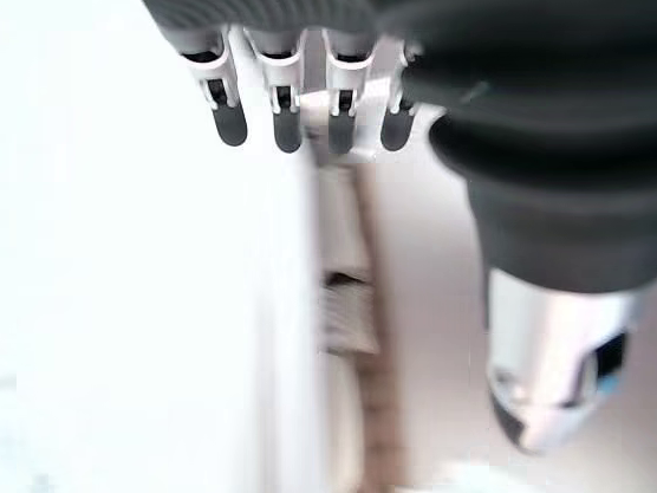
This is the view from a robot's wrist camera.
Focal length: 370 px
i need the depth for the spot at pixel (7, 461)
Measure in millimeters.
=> 326
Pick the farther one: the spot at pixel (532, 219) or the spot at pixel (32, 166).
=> spot at pixel (32, 166)
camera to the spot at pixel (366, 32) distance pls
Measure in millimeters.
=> 72
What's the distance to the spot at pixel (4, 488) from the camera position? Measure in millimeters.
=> 318
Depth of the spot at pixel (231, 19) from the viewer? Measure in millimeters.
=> 74
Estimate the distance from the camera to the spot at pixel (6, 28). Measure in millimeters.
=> 405
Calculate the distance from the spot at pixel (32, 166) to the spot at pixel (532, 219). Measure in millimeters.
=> 506
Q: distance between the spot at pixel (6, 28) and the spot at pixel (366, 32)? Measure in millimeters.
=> 527
